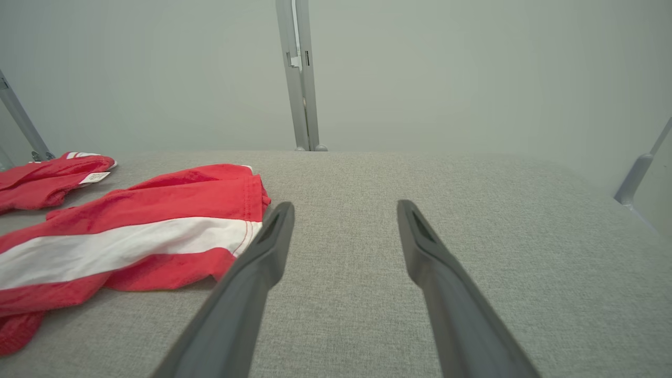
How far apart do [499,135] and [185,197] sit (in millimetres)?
770

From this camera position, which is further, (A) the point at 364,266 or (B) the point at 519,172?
(B) the point at 519,172

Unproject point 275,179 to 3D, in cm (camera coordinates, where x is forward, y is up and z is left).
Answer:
(36.6, 1.3, 8.5)

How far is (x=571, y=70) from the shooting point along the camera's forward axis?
1.974 feet

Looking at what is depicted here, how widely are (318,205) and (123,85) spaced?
2.762 feet

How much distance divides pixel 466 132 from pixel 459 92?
11.5cm

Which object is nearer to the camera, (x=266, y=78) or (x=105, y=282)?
(x=105, y=282)

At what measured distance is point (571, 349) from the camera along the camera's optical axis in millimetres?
168

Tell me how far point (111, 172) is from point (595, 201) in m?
0.70

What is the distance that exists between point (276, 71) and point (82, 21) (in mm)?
564

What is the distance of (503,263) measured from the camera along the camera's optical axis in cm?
22.9

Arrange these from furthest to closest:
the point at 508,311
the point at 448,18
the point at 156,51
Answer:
the point at 156,51 → the point at 448,18 → the point at 508,311

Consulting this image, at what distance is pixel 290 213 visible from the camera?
101 millimetres

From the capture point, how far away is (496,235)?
259mm

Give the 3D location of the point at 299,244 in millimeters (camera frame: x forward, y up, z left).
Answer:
(256, -56, 35)

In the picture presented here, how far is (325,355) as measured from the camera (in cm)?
17.5

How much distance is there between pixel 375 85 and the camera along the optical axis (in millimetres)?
686

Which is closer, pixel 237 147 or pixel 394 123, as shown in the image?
pixel 394 123

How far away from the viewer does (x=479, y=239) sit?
25.4 centimetres

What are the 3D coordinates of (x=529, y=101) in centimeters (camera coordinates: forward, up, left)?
(65.5, 22.5, -49.9)

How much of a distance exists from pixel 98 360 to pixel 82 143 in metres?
1.07

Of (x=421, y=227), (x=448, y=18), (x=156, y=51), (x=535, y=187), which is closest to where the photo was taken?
(x=421, y=227)

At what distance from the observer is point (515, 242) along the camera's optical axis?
0.25 metres
